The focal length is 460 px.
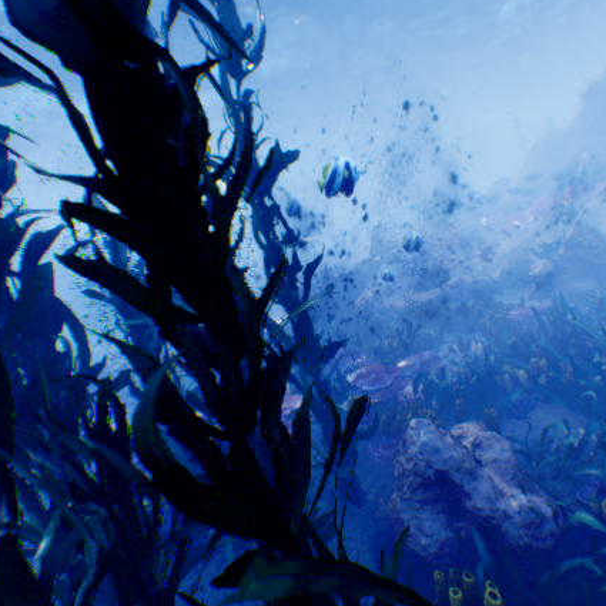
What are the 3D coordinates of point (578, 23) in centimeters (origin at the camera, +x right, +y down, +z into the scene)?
(1824, -1849, 2710)

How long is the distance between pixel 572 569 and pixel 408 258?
1582 centimetres

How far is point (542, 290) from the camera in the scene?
44.7 feet

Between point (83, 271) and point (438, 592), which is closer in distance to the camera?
point (83, 271)

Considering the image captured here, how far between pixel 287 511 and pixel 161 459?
102 centimetres

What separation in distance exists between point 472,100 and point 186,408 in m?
49.4

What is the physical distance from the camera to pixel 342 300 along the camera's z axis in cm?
1858

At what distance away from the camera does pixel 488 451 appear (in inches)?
217

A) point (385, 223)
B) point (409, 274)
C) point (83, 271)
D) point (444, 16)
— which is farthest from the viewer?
point (409, 274)

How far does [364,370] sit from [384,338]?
233 inches

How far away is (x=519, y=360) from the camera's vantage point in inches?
335

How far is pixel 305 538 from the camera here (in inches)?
93.2

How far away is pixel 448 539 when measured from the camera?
4748mm

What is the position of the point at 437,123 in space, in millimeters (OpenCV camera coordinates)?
(15856, -21042, 50615)

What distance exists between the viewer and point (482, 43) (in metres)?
26.7

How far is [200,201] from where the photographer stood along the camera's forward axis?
1.61 metres

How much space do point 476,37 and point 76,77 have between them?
21.6 m

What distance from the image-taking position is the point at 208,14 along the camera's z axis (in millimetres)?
2133

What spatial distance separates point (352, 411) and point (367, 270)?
60.4 ft

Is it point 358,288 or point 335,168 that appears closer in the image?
point 335,168

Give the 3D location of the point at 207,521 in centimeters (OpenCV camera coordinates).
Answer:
(-31, 74, 167)

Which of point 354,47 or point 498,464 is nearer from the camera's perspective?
point 498,464

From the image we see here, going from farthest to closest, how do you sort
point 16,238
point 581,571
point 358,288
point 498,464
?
point 358,288, point 498,464, point 581,571, point 16,238
